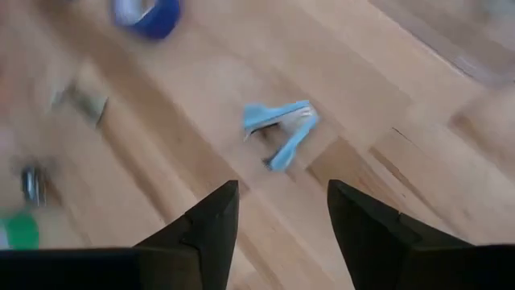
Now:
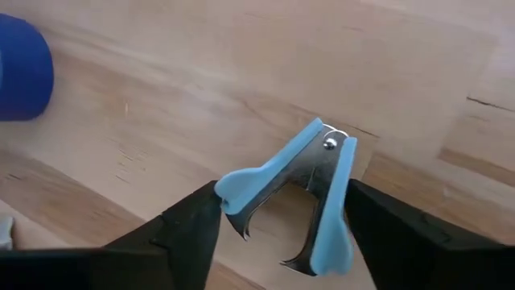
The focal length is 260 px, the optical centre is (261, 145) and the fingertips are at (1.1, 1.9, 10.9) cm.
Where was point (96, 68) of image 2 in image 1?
[205, 32]
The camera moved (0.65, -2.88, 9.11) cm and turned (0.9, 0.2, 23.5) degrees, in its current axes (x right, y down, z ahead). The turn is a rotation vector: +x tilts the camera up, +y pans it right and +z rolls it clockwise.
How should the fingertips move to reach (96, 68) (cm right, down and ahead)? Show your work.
Match in image 1: (205, 32)
Lens distortion: small
With the camera's turn undone = (205, 32) rotated by (-0.9, -0.2, -23.5) degrees = (165, 68)
Shift in x = 165 - 96 = 69 px
Pixels from centre = 165 - 261 = -96 px
Depth = (focal length * move right - pixels from centre * move ahead) / shift = (260 * 0.65 - (-96) * 9.11) / 69 = (169 - (-874.56)) / 69 = 1043.56 / 69 = 15.1 cm
Right of the camera = (x - centre x) * depth / focal length = (96 - 261) * 15.1 / 260 = -9.6 cm
Down from the camera = (y - centre y) * depth / focal length = (68 - 145) * 15.1 / 260 = -4.5 cm
From the fingertips = (right, down, depth) - fingertips = (-9.6, -4.5, 15.1) - (1.1, 1.9, 10.9) = (-10.7, -6.4, 4.2) cm
Between the fingers? no
